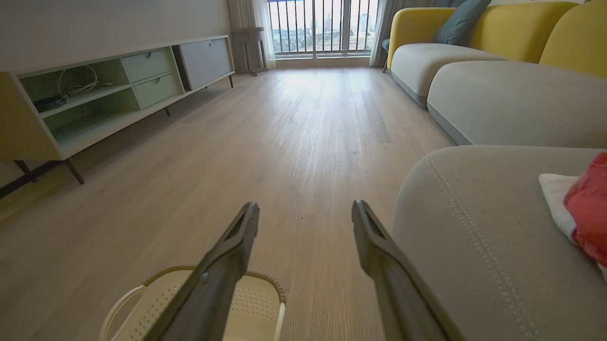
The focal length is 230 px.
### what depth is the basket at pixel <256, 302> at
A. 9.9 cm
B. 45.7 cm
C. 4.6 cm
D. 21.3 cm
B

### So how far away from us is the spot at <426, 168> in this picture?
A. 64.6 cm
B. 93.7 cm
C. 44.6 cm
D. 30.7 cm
C

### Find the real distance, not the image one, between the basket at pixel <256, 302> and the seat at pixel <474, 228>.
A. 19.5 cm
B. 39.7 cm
B

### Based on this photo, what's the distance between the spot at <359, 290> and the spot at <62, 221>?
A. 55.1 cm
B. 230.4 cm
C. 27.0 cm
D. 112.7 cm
D

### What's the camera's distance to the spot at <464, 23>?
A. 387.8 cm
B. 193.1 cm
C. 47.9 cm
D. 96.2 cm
B

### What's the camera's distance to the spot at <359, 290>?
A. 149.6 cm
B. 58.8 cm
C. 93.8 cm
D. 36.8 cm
B

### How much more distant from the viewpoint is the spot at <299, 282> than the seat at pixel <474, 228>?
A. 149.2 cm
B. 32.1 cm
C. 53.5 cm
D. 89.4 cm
B

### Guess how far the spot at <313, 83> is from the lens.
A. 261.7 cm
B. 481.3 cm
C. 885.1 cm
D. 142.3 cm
A

